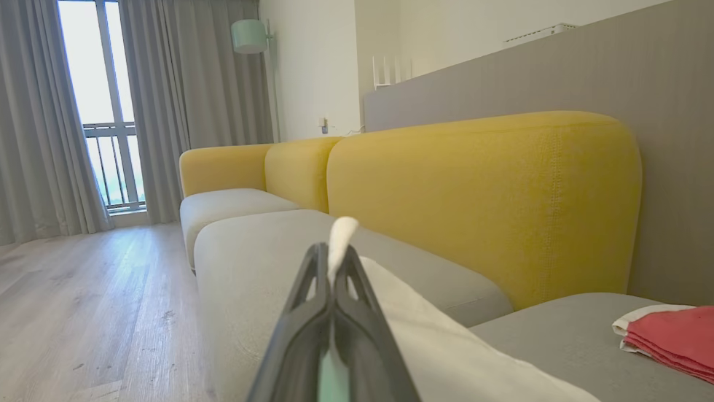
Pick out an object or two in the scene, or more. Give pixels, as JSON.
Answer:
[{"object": "white cloth", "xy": [475, 386]}]

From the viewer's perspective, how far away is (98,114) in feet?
10.091

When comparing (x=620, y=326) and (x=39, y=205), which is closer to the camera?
(x=620, y=326)

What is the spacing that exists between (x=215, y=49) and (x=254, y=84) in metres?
0.462

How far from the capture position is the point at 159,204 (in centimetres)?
321.1

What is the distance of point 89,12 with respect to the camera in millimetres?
2975

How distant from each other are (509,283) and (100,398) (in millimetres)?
1085

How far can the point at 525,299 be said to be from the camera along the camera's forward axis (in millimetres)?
740

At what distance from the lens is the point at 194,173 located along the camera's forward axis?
2.525 metres

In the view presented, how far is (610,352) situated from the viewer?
414 millimetres

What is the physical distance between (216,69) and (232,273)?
3068 millimetres

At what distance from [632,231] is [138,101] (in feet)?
11.649

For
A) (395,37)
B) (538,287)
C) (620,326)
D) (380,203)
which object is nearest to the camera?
(620,326)

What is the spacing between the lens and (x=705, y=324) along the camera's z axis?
15.81 inches

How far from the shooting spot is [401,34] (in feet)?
6.498

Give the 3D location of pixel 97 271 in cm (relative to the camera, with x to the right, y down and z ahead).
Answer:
(-151.2, 40.5, 192.0)

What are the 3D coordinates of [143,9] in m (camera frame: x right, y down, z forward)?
(-1.868, -1.684, 3.026)

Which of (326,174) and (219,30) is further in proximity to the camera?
(219,30)
